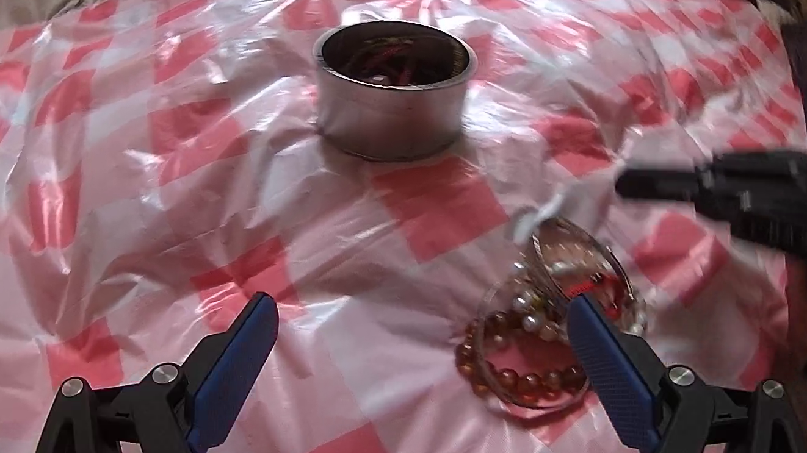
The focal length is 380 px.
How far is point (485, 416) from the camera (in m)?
0.14
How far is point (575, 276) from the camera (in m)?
0.18
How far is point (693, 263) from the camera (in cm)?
18.2
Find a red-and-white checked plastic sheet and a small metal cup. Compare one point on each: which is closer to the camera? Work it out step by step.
Red-and-white checked plastic sheet: pixel (136, 171), depth ≈ 16.6 cm
Small metal cup: pixel (373, 121), depth ≈ 20.1 cm
Depths: 16.6 < 20.1
Closer to the camera: red-and-white checked plastic sheet
